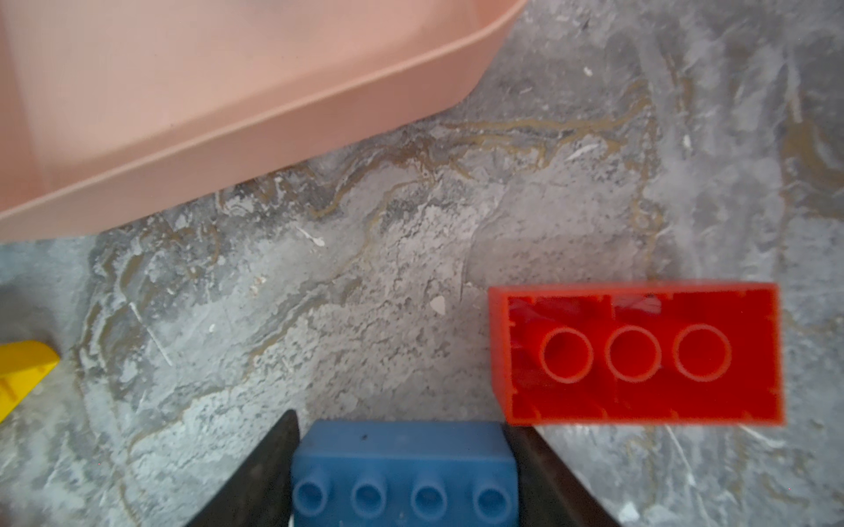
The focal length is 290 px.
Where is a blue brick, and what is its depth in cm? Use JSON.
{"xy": [414, 473], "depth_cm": 7.6}
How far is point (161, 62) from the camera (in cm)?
10.7
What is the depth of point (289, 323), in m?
0.10
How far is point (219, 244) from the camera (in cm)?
10.7
